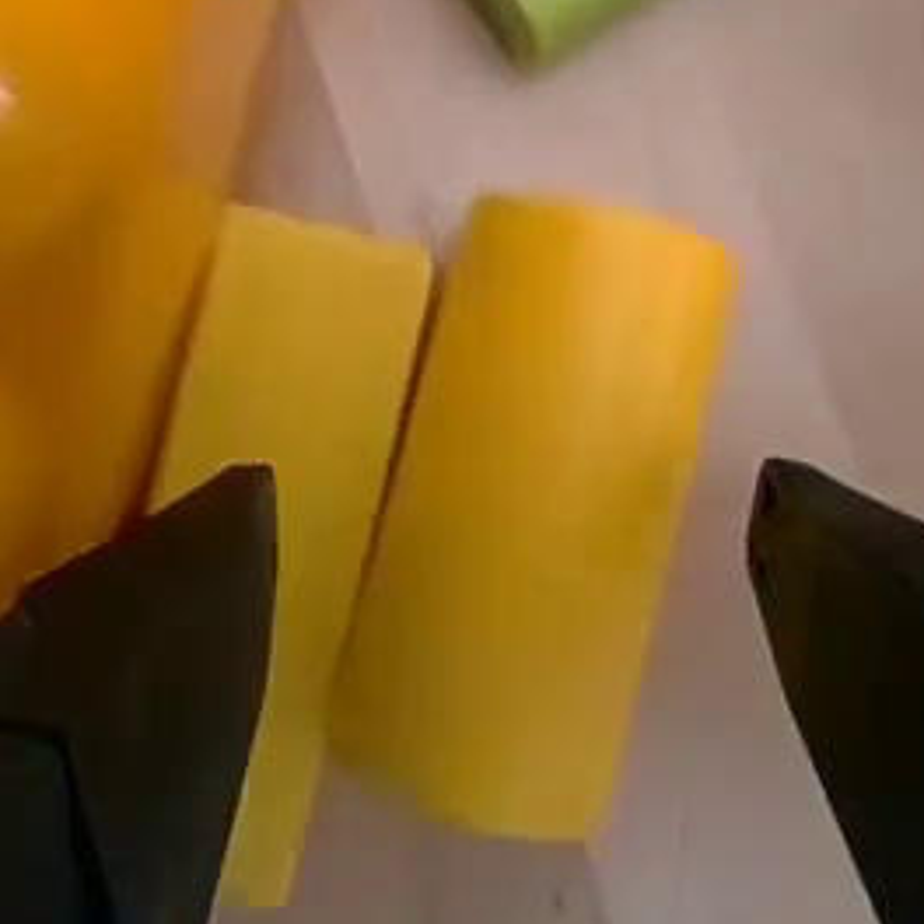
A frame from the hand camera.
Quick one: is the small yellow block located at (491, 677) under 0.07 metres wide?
Yes

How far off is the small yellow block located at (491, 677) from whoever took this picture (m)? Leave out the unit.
0.114

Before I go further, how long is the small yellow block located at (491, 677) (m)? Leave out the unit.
0.064

